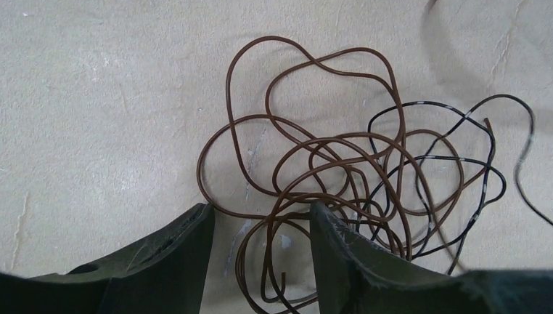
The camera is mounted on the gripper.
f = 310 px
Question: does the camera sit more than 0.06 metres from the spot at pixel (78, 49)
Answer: yes

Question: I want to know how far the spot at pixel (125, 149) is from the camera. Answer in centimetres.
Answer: approx. 14.9 centimetres

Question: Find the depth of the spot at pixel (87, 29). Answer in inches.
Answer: approx. 5.8 inches

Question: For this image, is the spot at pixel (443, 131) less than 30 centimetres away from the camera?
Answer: yes

